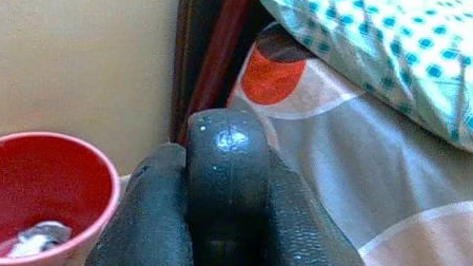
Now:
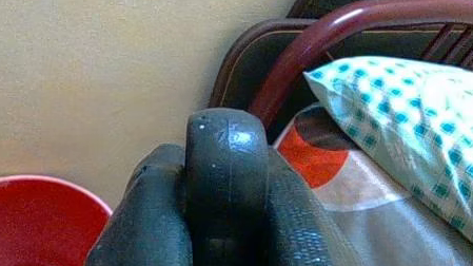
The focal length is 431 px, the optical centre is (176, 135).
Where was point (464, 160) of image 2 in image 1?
[403, 50]
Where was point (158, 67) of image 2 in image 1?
[119, 10]
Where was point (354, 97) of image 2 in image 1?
[304, 8]
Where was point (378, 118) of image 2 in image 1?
[327, 24]
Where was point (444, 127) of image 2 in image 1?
[385, 21]
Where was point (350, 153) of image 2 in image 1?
[307, 62]
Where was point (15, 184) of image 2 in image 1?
[11, 143]
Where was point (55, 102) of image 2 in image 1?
[28, 61]
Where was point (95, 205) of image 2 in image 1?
[86, 150]
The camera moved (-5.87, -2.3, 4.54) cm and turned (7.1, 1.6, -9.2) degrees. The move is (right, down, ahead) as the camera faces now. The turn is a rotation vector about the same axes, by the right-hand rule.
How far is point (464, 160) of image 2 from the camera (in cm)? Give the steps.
Same point in image 1: (403, 50)
Lens distortion: small
Corrected for the turn = (403, 50) rotated by (-7.1, -1.6, 9.2) degrees = (392, 140)
Disparity in x = 392 - 464 = -72 px
Pixels from centre = 392 - 176 = 216 px
Depth = (focal length × move right - pixels from centre × move ahead) / disparity = (431 × (-5.87) - 216 × 4.54) / (-72) = (-2529.97 - 980.64) / (-72) = -3510.61 / (-72) = 48.8 cm
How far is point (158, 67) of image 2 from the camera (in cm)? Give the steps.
Same point in image 1: (119, 10)
Lens distortion: small
Corrected for the turn = (119, 10) rotated by (-7.1, -1.6, 9.2) degrees = (125, 57)
Disparity in x = 125 - 158 = -33 px
Pixels from centre = 125 - 176 = -51 px
Depth = (focal length × move right - pixels from centre × move ahead) / disparity = (431 × (-5.87) - (-51) × 4.54) / (-33) = (-2529.97 - (-231.54)) / (-33) = -2298.43 / (-33) = 69.6 cm
